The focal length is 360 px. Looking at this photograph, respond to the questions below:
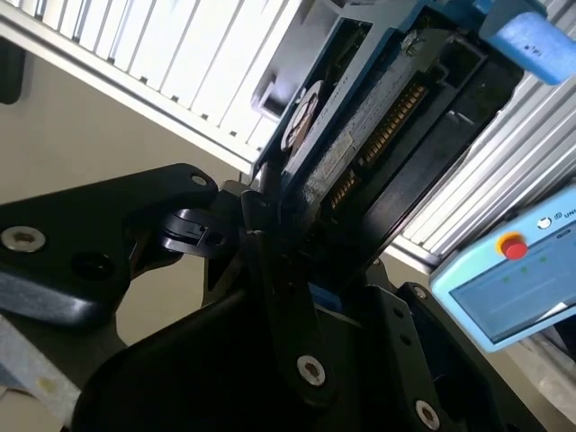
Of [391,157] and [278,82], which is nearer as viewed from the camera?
[391,157]

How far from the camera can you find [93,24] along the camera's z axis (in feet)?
1.277

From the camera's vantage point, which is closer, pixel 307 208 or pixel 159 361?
pixel 159 361

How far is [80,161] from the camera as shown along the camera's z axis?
4.474 feet

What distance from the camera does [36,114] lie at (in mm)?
1270

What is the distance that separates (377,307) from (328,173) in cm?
4.4

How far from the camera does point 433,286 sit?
20.70 inches

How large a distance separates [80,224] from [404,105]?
0.281ft

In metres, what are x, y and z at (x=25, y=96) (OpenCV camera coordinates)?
(-0.915, -0.412, 1.237)

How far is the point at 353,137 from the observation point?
0.111 meters

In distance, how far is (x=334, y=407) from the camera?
0.228 ft

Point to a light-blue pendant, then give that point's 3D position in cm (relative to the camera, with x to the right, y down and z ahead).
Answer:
(504, 280), at (31.8, 9.7, 51.6)

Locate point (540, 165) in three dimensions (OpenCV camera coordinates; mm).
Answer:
(333, -64, 462)

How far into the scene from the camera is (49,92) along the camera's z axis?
48.28 inches

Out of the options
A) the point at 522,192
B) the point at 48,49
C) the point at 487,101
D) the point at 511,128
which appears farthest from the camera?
the point at 522,192

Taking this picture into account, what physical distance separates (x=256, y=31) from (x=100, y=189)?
1.178 ft

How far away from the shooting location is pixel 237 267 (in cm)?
10.0

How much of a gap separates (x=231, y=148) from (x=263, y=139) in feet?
0.139

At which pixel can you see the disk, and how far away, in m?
(378, 108), 0.104 m
